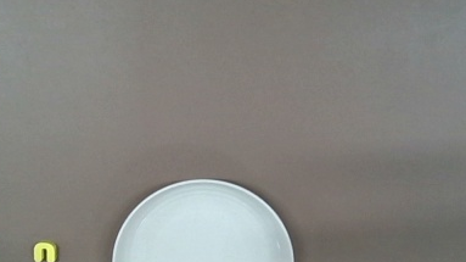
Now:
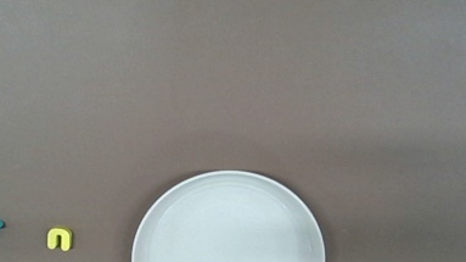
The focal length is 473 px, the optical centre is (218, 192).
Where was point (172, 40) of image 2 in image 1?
[139, 64]
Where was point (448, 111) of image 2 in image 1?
[399, 115]
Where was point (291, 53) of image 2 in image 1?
[249, 69]
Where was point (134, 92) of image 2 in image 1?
[107, 112]
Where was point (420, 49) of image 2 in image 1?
[368, 59]
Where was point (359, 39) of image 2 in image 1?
[311, 53]
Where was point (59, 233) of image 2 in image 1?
[44, 247]
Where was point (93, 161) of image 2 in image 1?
[72, 178]
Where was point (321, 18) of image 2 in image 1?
[275, 36]
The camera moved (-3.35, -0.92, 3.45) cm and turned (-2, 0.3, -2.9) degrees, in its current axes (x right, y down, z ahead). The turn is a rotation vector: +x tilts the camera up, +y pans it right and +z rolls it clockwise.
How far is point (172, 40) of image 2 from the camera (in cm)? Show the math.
Match in image 1: (139, 64)
Lens distortion: small
Without the rotation = (139, 64) rotated by (2, -0.3, 2.9) degrees = (143, 42)
Parallax in x = 143 − 172 = -29 px
Pixels from centre = 143 − 218 = -75 px
Depth = (focal length × move right − pixels from centre × move ahead) / parallax = (473 × (-3.35) − (-75) × 3.45) / (-29) = (-1584.55 − (-258.75)) / (-29) = -1325.8 / (-29) = 45.7 cm
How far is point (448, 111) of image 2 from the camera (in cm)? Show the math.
Match in image 1: (399, 115)
Lens distortion: small
Without the rotation = (399, 115) rotated by (2, -0.3, 2.9) degrees = (401, 107)
Parallax in x = 401 − 448 = -47 px
Pixels from centre = 401 − 218 = 183 px
Depth = (focal length × move right − pixels from centre × move ahead) / parallax = (473 × (-3.35) − 183 × 3.45) / (-47) = (-1584.55 − 631.35) / (-47) = -2215.9 / (-47) = 47.1 cm
